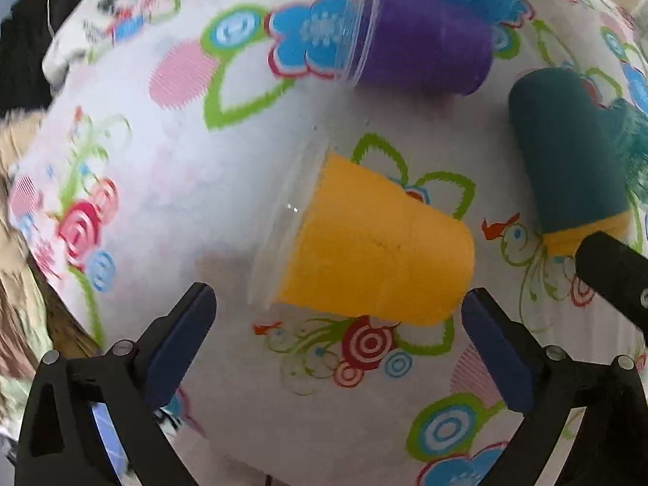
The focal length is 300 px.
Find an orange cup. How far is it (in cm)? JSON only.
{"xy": [348, 246], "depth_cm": 9.6}
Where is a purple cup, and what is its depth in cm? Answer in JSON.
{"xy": [410, 39], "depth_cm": 12.4}
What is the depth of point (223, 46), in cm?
18.6
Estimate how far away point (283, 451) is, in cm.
13.5
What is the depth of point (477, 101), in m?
0.179
